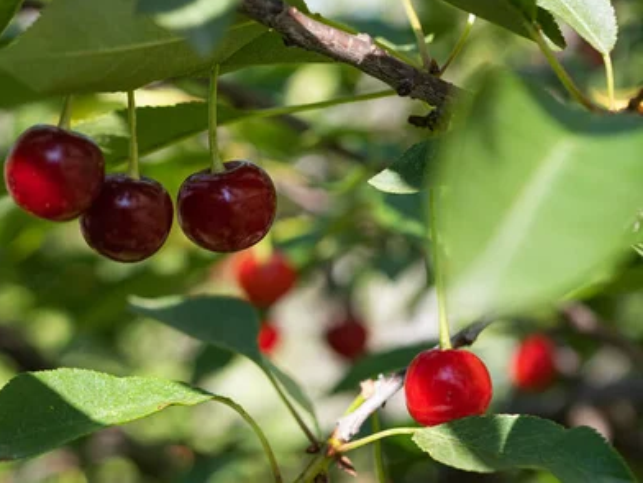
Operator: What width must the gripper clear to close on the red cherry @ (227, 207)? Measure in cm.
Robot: Somewhere near 2.1 cm.
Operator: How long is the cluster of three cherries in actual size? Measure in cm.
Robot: 5.7 cm end to end.
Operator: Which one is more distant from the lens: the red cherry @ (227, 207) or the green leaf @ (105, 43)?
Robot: It's the red cherry.
